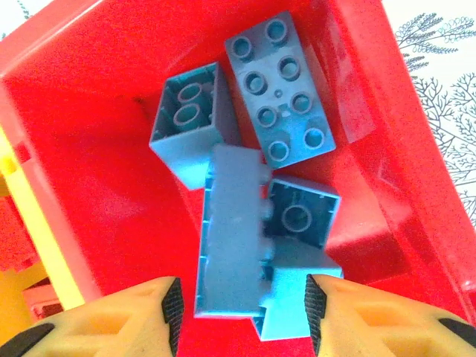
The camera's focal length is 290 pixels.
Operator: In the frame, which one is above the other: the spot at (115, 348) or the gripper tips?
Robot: The gripper tips.
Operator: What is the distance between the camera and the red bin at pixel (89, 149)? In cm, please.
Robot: 11.9 cm.
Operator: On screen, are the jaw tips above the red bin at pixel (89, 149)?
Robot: No.
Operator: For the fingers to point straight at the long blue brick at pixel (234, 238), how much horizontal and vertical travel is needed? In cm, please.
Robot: Left by 0.3 cm, then up by 1.3 cm.
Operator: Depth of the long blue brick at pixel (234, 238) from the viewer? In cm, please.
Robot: 9.6 cm.
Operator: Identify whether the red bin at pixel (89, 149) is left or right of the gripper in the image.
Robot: Left.
